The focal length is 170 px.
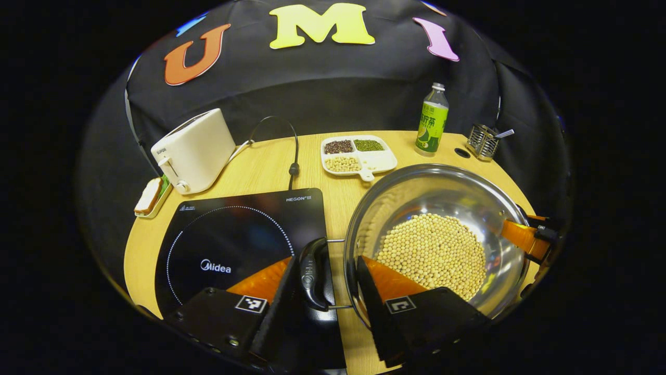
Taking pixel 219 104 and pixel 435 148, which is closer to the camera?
pixel 435 148

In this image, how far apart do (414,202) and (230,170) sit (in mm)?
392

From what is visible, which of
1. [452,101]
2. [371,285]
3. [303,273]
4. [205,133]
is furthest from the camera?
[452,101]

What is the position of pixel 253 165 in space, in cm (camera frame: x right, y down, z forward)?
(-18.3, -6.6, 35.4)

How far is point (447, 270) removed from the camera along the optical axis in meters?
0.141

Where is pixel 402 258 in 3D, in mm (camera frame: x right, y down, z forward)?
(83, 89, 166)

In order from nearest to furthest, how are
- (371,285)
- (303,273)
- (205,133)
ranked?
(371,285)
(303,273)
(205,133)

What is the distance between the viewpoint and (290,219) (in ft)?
0.609

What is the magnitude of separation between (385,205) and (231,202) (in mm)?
208

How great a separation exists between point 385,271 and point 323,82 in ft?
1.830

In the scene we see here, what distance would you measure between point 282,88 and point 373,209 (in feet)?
1.667

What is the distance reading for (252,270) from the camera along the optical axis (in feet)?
0.447

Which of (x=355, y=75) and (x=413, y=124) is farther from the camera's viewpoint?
(x=413, y=124)

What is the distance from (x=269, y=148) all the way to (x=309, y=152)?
0.408 ft

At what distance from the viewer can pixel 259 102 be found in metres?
0.439

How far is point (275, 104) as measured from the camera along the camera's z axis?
0.455 metres

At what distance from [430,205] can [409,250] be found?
0.082 metres

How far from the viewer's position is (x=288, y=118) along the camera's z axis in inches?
19.63

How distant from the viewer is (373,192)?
17.4 cm

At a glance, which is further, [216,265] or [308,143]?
[308,143]

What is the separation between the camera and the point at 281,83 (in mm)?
410

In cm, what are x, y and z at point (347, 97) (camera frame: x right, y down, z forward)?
(5.0, -34.2, 45.7)

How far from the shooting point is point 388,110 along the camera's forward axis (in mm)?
476
